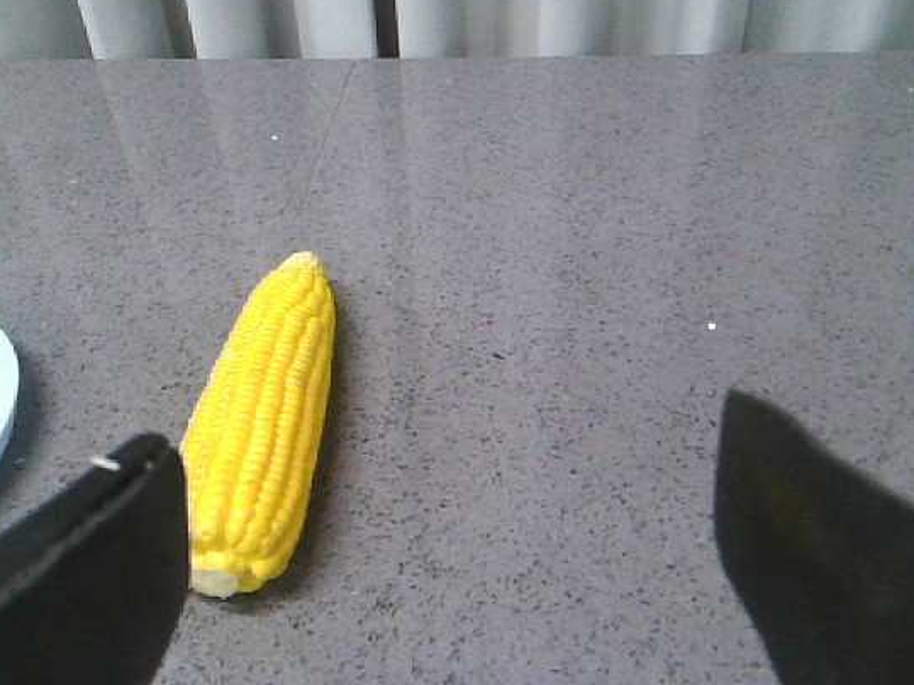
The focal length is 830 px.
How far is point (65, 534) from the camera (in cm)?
8.6
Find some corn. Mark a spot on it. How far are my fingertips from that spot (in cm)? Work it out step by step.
Where the fingertips would meet: pixel (461, 487), depth ≈ 11.7 cm
Corn: pixel (251, 439), depth ≈ 30.2 cm
Ahead = object depth − fingertip depth = 30.2 − 11.7 = 18.5 cm
Right of the fingertips ≈ -7.1 cm
Down from the fingertips ≈ 3.3 cm
Total distance = √(ahead² + right² + down²) = √(18.5² + (-7.1)² + 3.3²) = 20.1 cm
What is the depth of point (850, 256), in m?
0.448
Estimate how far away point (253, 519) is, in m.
0.281
